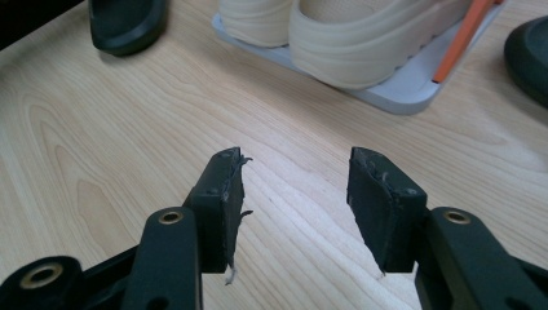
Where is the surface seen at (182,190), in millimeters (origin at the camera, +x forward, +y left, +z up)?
(212, 68, -27)

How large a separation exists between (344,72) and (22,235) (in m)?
0.275

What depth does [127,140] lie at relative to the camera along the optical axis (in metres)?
0.252

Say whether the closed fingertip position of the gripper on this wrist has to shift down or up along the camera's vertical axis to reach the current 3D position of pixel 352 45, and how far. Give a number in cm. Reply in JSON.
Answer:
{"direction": "up", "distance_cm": 7.8}

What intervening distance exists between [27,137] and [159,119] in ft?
0.482

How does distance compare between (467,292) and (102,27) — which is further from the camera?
(102,27)

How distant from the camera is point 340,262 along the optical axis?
0.537ft

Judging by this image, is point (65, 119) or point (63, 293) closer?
point (63, 293)

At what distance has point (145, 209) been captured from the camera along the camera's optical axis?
8.24 inches

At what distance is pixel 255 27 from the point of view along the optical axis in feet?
0.798

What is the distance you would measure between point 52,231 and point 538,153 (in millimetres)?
345

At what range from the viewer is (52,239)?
21.1cm

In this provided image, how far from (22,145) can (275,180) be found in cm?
26.4

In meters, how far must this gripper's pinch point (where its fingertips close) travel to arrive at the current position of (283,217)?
0.081

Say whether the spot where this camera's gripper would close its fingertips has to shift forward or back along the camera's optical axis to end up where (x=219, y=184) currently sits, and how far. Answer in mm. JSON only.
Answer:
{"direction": "back", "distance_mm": 34}

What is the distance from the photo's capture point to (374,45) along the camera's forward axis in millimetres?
185

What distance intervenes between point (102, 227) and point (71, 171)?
7.5cm

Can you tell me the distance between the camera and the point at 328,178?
194 mm

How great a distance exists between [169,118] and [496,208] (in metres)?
0.252

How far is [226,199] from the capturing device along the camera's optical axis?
74 mm

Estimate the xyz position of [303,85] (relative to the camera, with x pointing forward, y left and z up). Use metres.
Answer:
(0.246, -0.026, 0.060)

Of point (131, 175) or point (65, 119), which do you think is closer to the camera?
point (131, 175)

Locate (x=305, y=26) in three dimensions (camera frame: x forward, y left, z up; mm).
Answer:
(190, -22, 87)

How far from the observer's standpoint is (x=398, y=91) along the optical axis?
0.683 ft

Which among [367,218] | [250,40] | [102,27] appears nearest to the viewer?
[367,218]

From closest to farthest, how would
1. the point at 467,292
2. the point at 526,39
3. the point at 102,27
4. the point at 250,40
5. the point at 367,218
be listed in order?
the point at 467,292
the point at 367,218
the point at 526,39
the point at 250,40
the point at 102,27

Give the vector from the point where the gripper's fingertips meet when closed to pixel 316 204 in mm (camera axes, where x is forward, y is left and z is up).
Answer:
(73, -19, -26)
